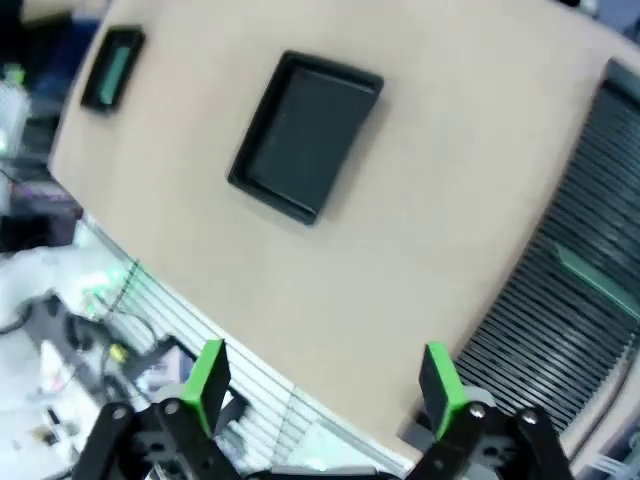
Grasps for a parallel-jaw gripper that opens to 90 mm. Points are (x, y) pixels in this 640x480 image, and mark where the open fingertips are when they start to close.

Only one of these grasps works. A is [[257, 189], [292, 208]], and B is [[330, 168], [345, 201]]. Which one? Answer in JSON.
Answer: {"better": "B", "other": "too_narrow"}

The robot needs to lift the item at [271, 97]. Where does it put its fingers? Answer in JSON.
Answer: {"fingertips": [[338, 145], [369, 157]]}

